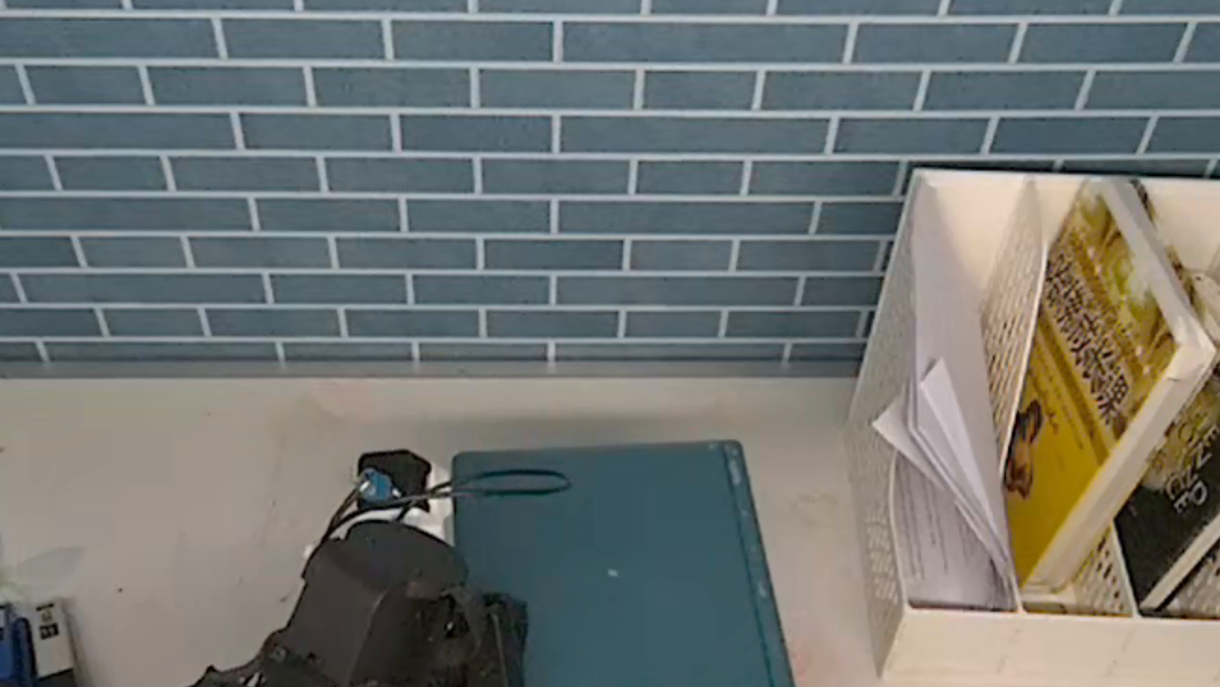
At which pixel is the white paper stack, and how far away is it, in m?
(950, 505), 0.876 m
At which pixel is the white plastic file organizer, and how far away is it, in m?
(1112, 430), 0.944 m
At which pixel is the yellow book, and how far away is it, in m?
(1117, 346), 0.945 m
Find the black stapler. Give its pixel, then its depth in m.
(53, 654), 1.015 m
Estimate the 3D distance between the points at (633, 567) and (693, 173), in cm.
42.2
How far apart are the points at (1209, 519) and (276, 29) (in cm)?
76.0
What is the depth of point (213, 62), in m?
1.036
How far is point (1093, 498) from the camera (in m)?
0.986
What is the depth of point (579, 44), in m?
1.025
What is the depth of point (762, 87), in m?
1.050
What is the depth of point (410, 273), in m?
1.196
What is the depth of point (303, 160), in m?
1.102
